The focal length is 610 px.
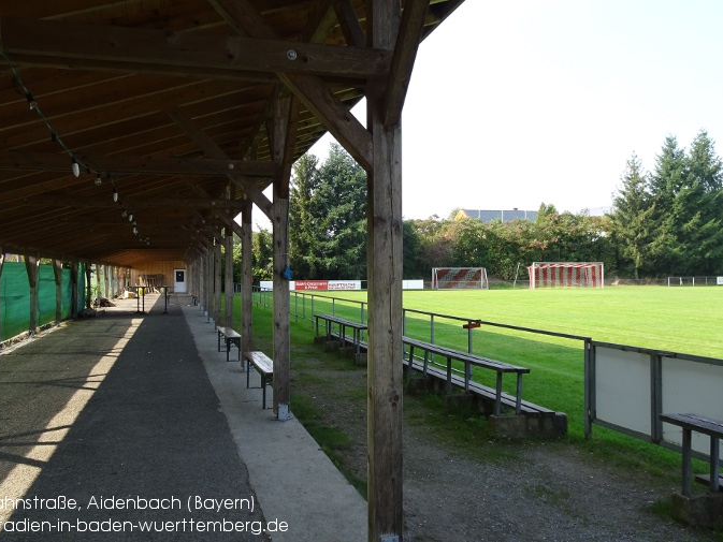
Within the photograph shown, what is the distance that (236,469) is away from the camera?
4950 mm

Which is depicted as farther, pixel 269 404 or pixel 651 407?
pixel 269 404

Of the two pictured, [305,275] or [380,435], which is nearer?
[380,435]

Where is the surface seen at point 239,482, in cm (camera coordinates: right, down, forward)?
(-93, 161, 463)

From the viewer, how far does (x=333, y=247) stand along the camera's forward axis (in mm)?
51198

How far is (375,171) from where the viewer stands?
350 cm

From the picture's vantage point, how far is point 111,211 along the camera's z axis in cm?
1363

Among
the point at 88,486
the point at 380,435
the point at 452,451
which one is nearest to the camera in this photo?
the point at 380,435

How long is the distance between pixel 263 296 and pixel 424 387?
2143cm

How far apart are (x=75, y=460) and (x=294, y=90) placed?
3.73 metres

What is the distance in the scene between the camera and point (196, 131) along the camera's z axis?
7426 mm

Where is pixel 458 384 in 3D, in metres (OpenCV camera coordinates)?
(1.14, 1.34, 7.14)

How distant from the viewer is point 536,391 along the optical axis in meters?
8.00

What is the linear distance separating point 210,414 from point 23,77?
390 cm

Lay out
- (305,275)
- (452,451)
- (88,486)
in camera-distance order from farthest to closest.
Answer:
(305,275), (452,451), (88,486)

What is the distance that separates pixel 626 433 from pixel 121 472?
167 inches

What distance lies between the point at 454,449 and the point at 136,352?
877cm

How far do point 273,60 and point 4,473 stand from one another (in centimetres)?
389

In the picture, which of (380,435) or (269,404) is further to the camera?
(269,404)

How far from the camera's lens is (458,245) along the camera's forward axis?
58146 millimetres

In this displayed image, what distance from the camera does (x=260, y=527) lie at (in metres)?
3.81

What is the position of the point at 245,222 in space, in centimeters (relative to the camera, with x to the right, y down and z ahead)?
(-180, -75, 947)

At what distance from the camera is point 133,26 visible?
4.74 metres
